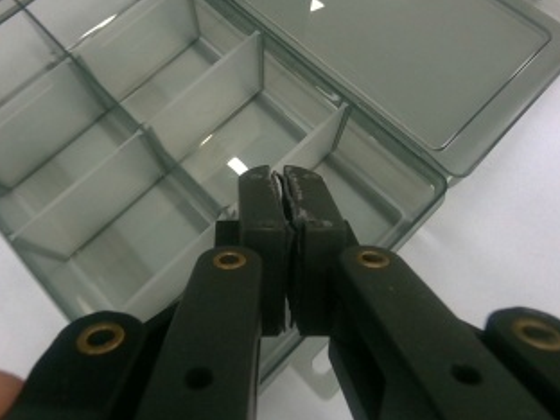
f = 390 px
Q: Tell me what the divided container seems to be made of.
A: It seems to be made of translucent, grey-tinted plastic.
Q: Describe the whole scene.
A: A black gripper with brass-coloured rings at its joints is closed in front of an open, see-through container on a white surface. The container is divided into several compartments that look empty, and its lid lies open toward the upper right. A bit of what looks like a fingertip shows at the lower left edge.
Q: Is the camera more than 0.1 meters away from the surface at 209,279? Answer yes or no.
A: No.
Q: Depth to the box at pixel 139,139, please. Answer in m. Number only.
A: 0.148
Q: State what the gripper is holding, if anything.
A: Nothing visible
